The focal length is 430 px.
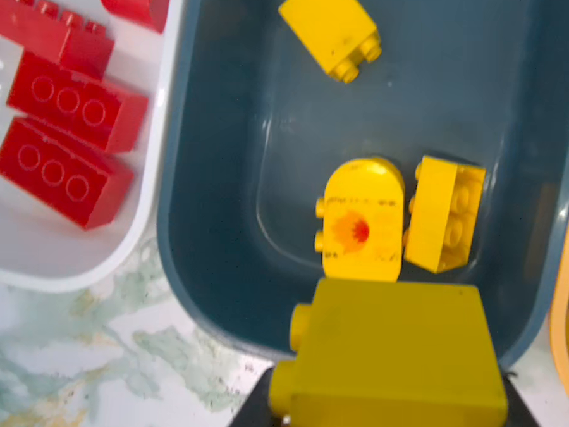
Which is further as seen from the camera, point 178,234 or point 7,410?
point 7,410

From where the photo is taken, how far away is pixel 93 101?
24.8cm

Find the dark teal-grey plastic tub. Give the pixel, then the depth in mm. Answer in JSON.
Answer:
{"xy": [223, 105], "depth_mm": 211}

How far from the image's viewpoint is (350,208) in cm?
20.3

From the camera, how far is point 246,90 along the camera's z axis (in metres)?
0.227

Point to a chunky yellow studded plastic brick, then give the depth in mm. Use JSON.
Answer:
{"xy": [391, 342], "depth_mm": 89}

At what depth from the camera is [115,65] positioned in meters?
0.266

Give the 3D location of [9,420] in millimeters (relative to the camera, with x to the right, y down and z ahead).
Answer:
(-164, 116, 326)

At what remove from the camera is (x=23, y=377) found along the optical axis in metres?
0.319

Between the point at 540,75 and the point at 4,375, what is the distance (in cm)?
35.7

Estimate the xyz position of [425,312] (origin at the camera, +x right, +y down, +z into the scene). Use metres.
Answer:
(0.033, 0.021, 0.095)

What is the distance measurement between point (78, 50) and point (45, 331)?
0.164 m

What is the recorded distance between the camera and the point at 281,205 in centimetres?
24.6

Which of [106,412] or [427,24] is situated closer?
[427,24]

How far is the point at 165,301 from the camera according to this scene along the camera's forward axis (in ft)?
0.925

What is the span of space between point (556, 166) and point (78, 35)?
9.54 inches

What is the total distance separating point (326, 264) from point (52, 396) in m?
0.205

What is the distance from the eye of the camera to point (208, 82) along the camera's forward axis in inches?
7.73

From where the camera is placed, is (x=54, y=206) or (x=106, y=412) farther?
(x=106, y=412)
